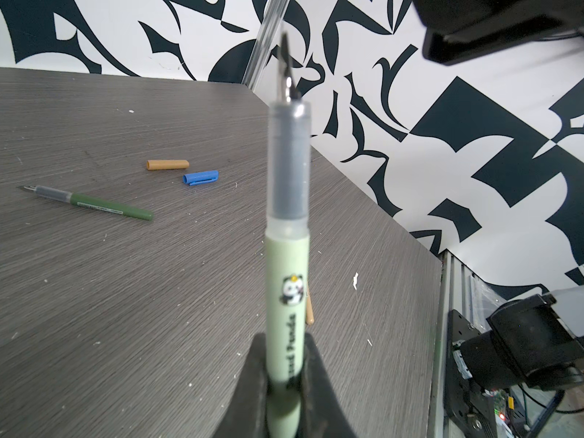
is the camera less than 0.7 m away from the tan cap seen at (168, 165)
yes
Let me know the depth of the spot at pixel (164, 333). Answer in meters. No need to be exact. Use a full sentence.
The camera is separated from the spot at pixel (164, 333) by 0.23 m.
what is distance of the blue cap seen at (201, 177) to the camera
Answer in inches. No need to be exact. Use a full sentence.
From the viewpoint of this photo, the blue cap seen at (201, 177) is 14 in away.
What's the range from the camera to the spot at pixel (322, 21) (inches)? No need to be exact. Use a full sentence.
The spot at pixel (322, 21) lies at roughly 24 in from the camera.
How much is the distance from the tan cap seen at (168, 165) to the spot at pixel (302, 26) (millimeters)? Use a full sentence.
Taking depth into account, the tan cap seen at (168, 165) and the spot at pixel (302, 26) are 548 mm apart.
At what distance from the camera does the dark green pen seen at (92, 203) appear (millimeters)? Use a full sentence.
The distance between the lens and the dark green pen seen at (92, 203) is 257 mm.
